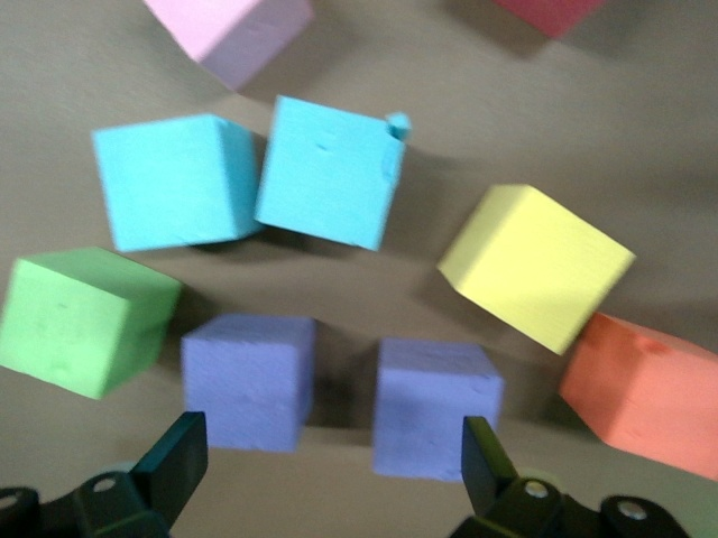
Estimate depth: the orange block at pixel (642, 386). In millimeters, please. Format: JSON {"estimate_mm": 216}
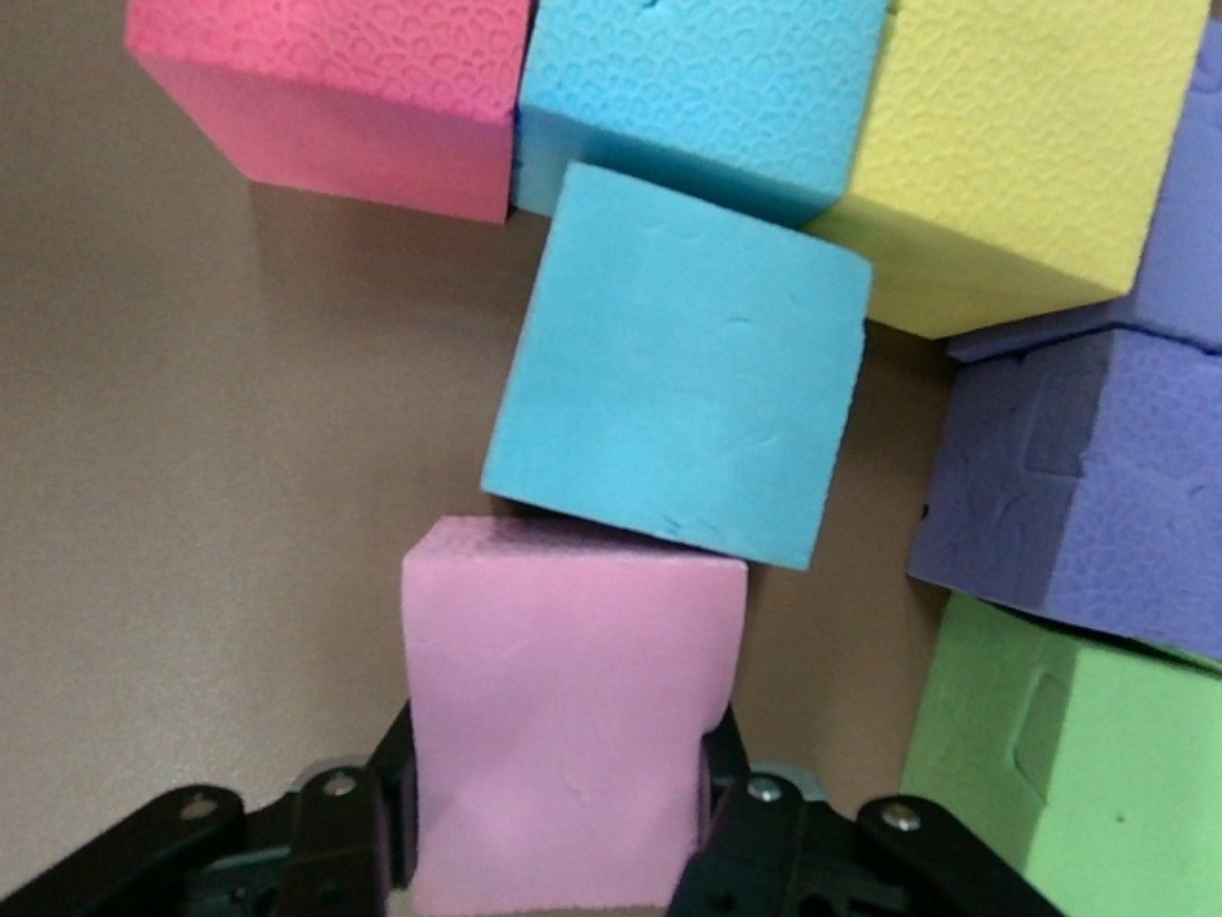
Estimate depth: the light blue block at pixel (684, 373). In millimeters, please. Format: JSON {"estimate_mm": 128}
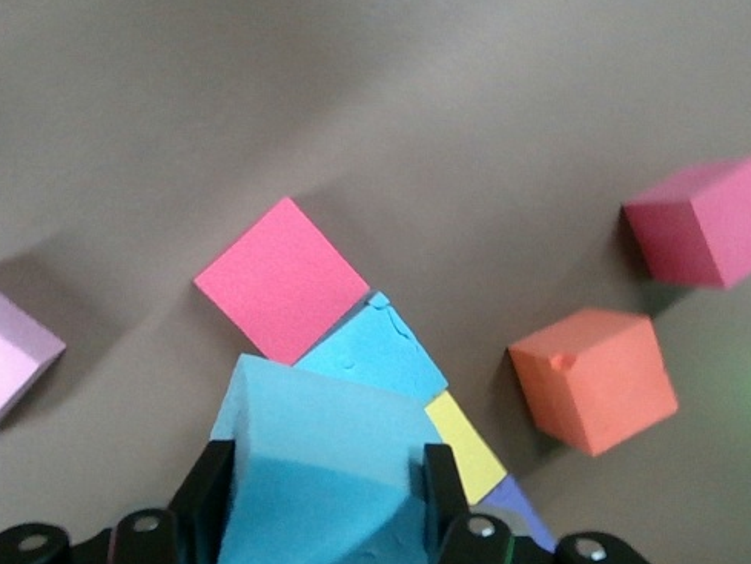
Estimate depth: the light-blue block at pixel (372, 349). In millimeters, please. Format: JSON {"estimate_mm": 291}
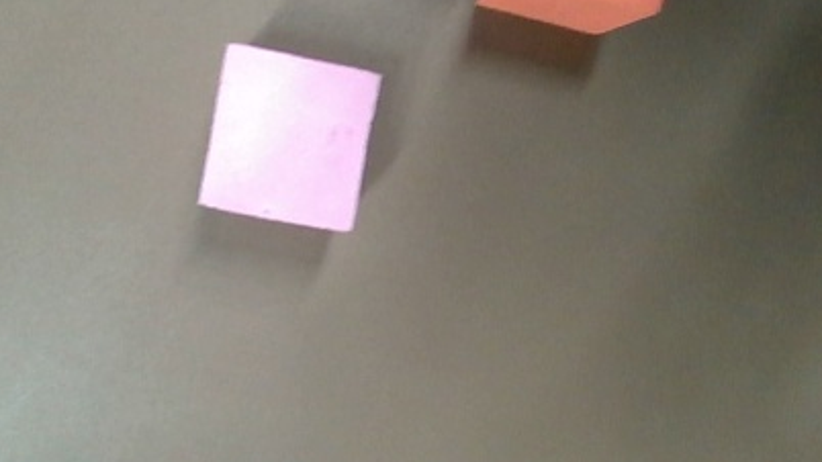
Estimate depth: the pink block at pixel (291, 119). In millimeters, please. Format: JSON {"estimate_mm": 305}
